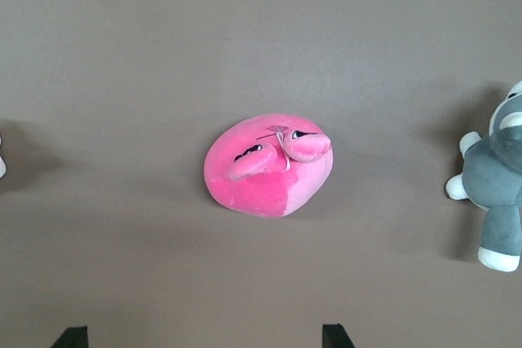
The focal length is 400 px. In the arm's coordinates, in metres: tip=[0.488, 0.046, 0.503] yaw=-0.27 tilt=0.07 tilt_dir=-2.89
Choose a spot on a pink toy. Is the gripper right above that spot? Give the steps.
Pink toy: pixel (269, 162)
Where the gripper would land: (239, 190)
Error right in the image ≈ 0.039 m
Error up in the image ≈ 0.041 m
Image right, in the arm's axes = (cos(yaw), sin(yaw)) = (cos(-0.27), sin(-0.27)) = (0.964, -0.267)
Image up, in the arm's axes = (-sin(yaw), cos(yaw)) = (0.267, 0.964)
Move = error right × image right + error up × image up = 0.039 × (0.964, -0.267) + 0.041 × (0.267, 0.964) = (0.049, 0.029) m
Target = tip + move = (0.488, 0.046) + (0.049, 0.029) = (0.537, 0.075) m
Distance to move = √(0.049² + 0.029²) = 0.057 m
Lined up (within 0.02 m)? 0.057 ≥ 0.02, so no
